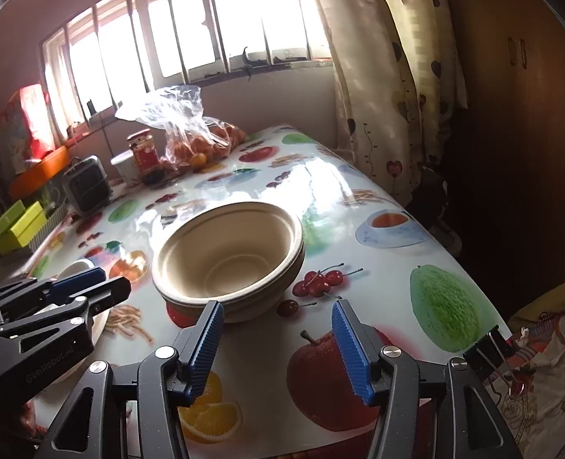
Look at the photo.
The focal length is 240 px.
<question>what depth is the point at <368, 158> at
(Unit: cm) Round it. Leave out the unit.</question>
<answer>56</answer>
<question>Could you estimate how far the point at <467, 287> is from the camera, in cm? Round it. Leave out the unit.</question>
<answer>18</answer>
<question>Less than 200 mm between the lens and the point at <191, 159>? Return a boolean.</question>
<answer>false</answer>
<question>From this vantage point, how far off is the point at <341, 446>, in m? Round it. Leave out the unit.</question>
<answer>0.10</answer>
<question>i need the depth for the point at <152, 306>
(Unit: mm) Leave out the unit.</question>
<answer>224</answer>
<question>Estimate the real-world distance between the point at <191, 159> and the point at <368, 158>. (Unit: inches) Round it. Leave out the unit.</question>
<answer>17</answer>
